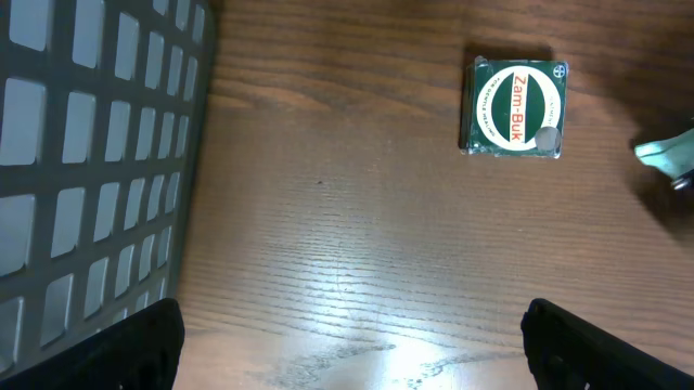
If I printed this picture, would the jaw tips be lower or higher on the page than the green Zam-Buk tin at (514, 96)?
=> lower
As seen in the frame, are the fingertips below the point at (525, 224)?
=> yes
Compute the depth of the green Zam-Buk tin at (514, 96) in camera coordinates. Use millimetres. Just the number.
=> 233
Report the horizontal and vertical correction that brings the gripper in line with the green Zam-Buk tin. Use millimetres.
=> right by 110, up by 29
